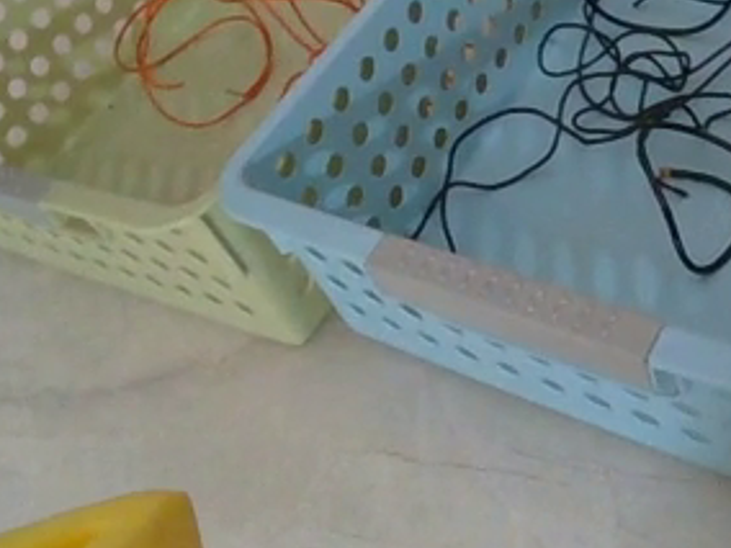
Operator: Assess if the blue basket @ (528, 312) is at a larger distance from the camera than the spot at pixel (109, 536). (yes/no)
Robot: yes
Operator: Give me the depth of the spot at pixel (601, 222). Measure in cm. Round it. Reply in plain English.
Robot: Roughly 34 centimetres.
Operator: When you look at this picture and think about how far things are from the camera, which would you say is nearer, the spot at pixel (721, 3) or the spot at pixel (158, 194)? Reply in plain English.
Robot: Looks like the spot at pixel (721, 3).
